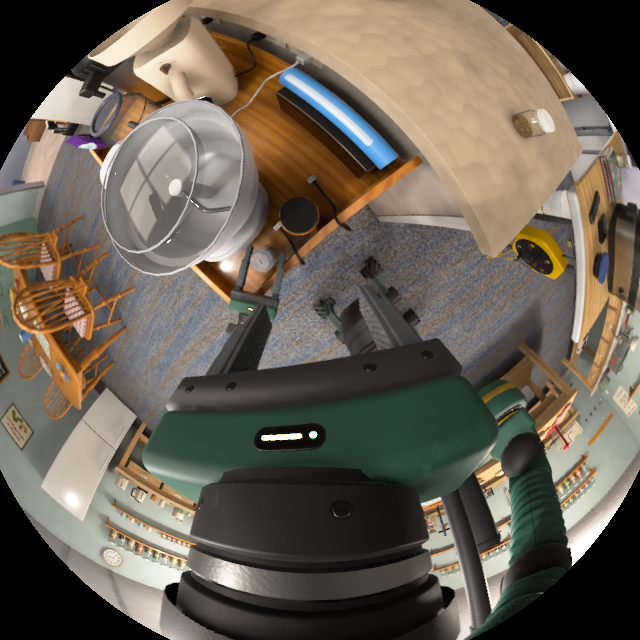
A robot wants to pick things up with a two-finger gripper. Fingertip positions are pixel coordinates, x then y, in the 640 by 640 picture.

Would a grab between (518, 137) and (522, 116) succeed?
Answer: Yes

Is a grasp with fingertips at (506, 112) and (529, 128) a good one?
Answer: Yes

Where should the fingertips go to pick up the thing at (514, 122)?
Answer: [[511, 111], [527, 141]]

